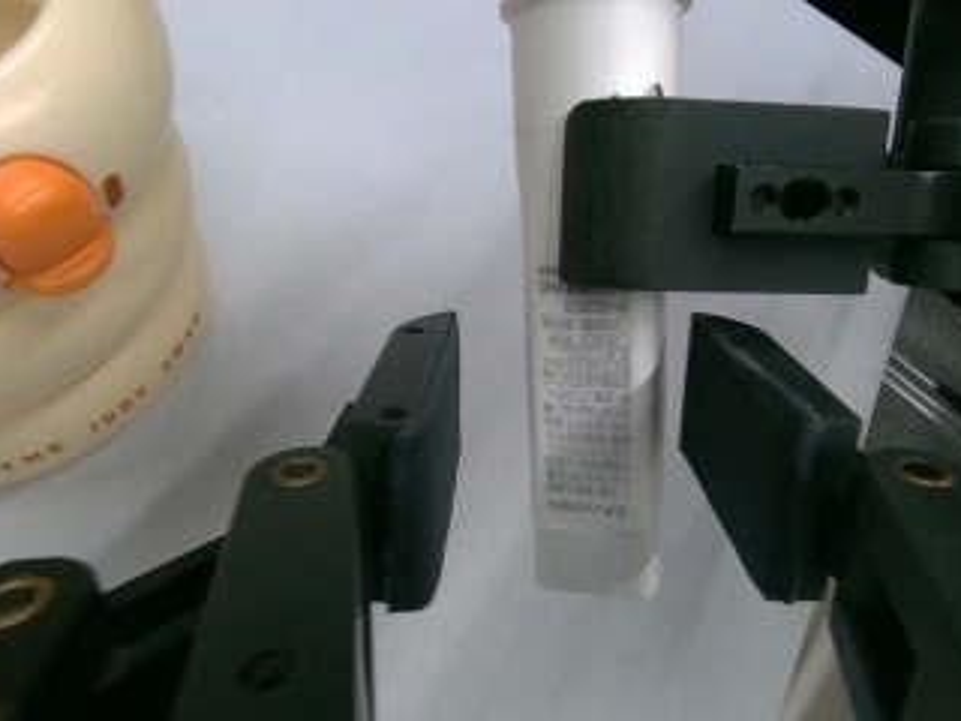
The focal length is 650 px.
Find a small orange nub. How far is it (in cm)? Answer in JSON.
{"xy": [43, 220], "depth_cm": 8.9}
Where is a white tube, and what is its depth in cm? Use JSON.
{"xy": [596, 46], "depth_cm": 7.8}
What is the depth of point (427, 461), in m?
0.080
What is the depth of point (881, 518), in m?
0.068
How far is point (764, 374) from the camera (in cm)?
8.7
